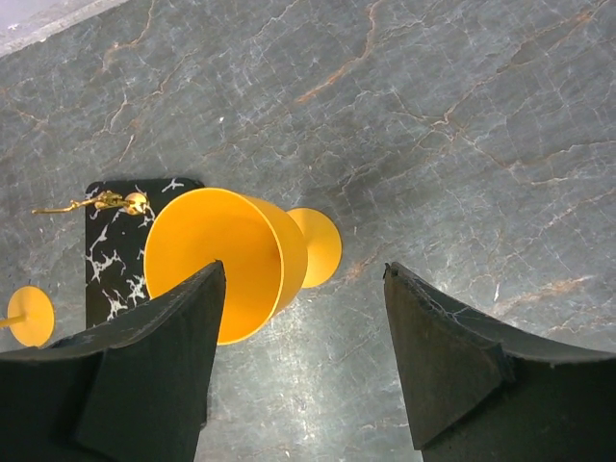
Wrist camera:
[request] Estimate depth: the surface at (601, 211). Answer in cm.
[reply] 28.6
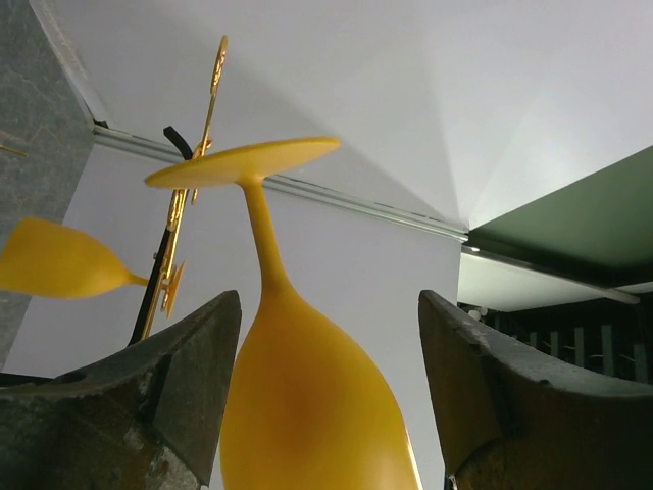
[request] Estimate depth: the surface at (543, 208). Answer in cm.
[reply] 119.3
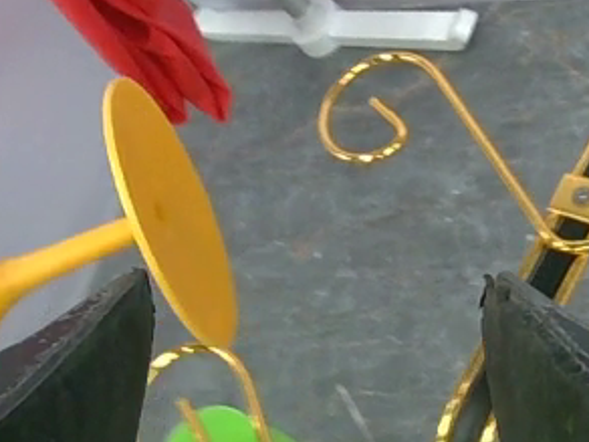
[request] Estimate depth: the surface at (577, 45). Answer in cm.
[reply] 63.3
